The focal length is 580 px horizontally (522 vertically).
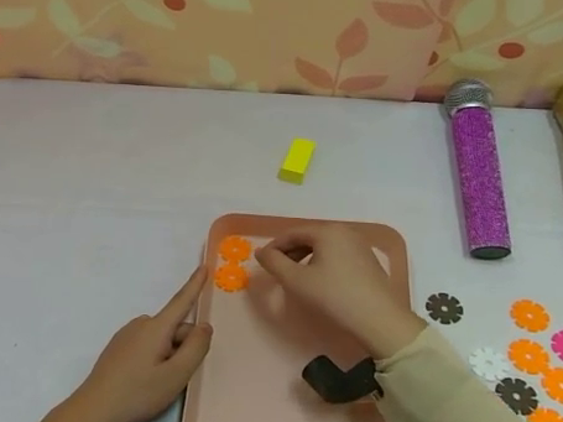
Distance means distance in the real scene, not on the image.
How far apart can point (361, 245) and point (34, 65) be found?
1.601ft

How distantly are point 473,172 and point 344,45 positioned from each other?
0.202 metres

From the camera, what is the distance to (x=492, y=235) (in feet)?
1.951

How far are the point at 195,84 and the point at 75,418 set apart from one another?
0.443 m

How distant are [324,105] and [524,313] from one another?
32.2 cm

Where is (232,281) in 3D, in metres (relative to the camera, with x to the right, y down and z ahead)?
(-0.049, 0.076, 0.570)

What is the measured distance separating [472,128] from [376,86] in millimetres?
119

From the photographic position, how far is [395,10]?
58.4cm

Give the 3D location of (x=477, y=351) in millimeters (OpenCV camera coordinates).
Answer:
(170, 136, 559)

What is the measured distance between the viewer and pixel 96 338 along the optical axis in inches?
21.25

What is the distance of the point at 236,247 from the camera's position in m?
0.593

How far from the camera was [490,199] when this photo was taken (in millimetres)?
613

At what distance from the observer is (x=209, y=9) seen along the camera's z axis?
0.591 m

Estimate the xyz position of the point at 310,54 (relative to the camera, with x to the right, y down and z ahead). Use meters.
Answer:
(0.033, -0.198, 0.660)

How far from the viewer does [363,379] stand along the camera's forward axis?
45.9 centimetres

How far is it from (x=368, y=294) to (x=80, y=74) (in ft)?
1.597

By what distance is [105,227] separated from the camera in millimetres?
587

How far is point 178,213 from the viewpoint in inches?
23.78
